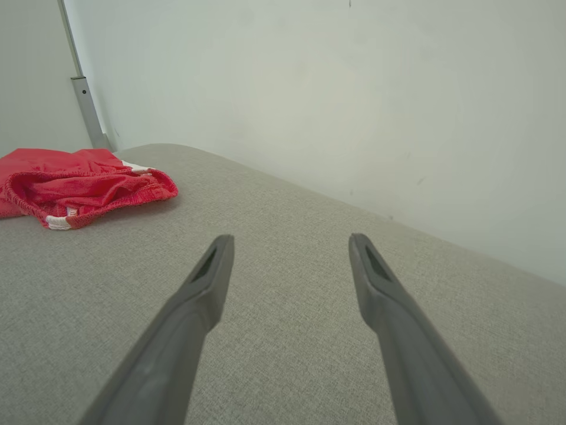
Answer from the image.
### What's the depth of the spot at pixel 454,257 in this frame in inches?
11.8

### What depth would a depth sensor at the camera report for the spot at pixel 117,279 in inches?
9.8

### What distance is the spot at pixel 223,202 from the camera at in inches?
14.0

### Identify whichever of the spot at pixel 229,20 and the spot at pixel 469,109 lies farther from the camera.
spot at pixel 229,20

